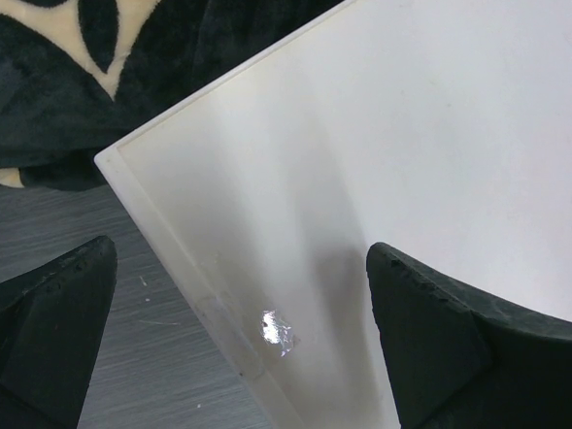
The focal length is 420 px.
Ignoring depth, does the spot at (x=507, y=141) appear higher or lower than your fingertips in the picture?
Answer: higher
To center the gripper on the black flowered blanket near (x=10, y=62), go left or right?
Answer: left
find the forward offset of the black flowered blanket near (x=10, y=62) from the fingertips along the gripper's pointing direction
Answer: 157 millimetres
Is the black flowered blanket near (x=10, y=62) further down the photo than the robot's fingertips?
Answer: no
